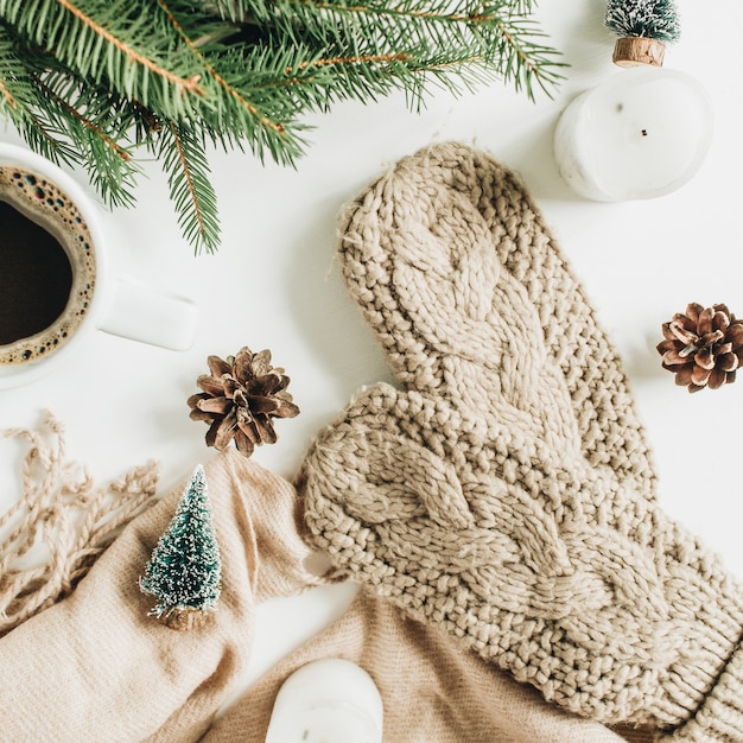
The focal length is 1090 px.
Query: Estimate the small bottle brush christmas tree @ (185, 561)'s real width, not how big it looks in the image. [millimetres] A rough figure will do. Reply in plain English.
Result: Just about 32 mm.
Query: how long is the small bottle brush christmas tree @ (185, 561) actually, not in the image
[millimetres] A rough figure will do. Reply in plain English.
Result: 75 mm end to end.
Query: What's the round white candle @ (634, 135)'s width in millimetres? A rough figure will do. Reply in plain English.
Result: Approximately 73 mm.
